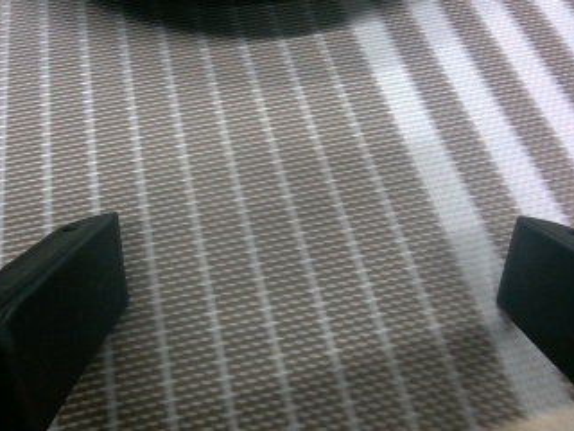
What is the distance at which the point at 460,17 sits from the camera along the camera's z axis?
0.448 feet

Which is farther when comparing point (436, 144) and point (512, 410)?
point (436, 144)

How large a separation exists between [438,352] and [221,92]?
0.309 ft

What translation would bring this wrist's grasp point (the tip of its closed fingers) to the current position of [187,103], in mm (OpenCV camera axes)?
(-37, -42, 4)

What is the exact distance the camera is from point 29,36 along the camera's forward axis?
0.417 feet

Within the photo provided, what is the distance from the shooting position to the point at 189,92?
0.120 meters

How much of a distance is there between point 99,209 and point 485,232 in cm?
10.3

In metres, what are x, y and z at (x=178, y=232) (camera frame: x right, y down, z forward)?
(-0.029, 0.004, 0.101)

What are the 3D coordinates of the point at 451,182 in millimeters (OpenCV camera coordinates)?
(46, -9, 110)

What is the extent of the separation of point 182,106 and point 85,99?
0.030 m

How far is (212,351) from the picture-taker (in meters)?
0.090

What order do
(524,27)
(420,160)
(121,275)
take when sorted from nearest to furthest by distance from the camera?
(121,275)
(420,160)
(524,27)

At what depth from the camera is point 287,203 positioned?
0.106 metres

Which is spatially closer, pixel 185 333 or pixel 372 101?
pixel 185 333

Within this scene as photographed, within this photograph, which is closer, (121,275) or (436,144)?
(121,275)

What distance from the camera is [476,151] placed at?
11.5cm

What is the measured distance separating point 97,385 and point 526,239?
0.318ft

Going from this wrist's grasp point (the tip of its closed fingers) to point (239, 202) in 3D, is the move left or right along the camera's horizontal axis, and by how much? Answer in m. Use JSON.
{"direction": "left", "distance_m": 0.019}

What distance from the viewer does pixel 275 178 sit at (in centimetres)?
10.9

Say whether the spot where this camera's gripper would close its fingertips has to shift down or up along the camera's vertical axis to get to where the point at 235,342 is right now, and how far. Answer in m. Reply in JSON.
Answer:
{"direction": "down", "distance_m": 0.022}

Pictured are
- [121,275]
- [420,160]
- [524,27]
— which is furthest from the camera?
[524,27]

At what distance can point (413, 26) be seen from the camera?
0.440ft

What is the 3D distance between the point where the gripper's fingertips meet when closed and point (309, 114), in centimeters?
3.8

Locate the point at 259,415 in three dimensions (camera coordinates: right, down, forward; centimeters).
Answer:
(-0.6, 4.4, 8.5)

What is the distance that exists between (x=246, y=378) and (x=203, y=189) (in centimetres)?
5.0

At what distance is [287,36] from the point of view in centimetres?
13.1

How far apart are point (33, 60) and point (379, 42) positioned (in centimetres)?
11.4
